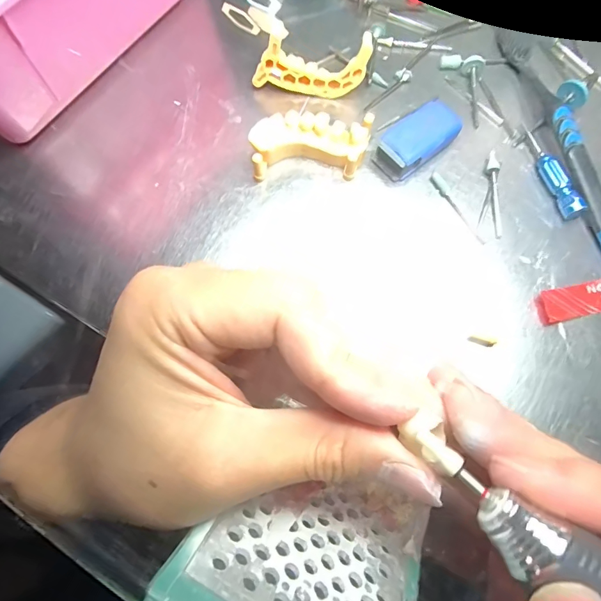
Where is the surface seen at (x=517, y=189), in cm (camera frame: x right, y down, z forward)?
(11.6, -6.0, 21.5)

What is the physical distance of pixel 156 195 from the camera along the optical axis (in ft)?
0.69

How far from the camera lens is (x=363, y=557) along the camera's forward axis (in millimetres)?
137

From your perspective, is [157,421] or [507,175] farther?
[507,175]

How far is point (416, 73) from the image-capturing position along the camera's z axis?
0.24 m

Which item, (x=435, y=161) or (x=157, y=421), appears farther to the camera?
(x=435, y=161)

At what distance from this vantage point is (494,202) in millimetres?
212

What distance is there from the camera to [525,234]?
20.7 centimetres

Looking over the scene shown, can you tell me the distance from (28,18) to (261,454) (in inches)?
8.28

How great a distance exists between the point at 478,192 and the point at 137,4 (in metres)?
0.22

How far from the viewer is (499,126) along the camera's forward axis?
22.9 centimetres

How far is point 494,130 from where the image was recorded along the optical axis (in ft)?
0.75

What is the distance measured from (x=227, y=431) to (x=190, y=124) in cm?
18.1

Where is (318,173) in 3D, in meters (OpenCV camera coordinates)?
(0.010, -0.068, 0.216)

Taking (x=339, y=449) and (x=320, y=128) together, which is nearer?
(x=339, y=449)

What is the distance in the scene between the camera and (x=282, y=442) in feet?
0.36

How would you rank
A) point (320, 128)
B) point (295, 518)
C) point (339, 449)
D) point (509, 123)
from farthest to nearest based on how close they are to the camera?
point (509, 123) > point (320, 128) > point (295, 518) > point (339, 449)

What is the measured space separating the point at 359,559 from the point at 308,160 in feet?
0.60

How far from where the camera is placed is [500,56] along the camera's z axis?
24.4 centimetres

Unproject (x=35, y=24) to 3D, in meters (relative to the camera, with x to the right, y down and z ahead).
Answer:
(-0.120, -0.125, 0.182)

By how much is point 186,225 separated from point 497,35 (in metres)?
0.22

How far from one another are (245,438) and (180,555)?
1.43 inches

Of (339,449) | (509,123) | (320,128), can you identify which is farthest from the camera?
(509,123)
